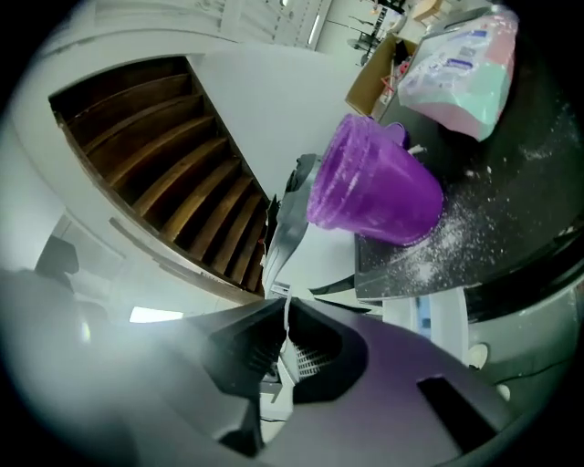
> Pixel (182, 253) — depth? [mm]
853
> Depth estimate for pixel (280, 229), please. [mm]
547
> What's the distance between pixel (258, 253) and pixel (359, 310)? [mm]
1474
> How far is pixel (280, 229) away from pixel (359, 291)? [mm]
365
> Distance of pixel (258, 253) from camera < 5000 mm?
Yes.
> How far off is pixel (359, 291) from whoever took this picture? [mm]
270
